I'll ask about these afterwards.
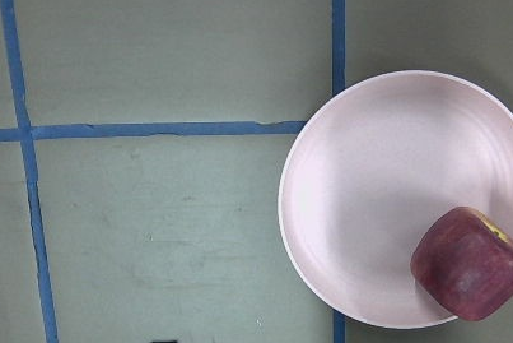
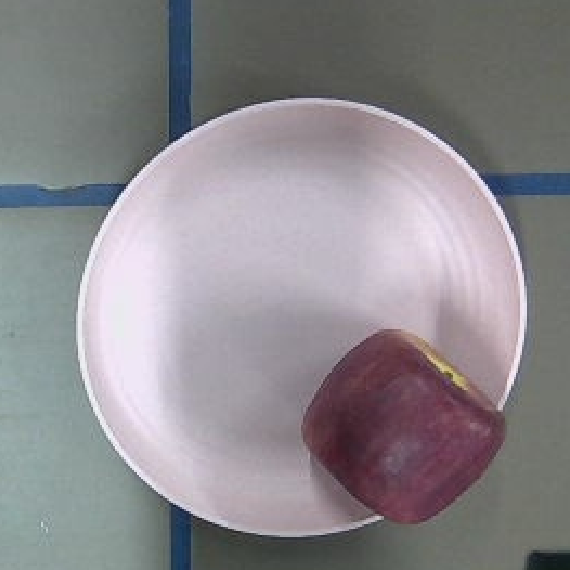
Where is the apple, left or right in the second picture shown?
right
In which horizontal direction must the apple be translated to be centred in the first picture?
left
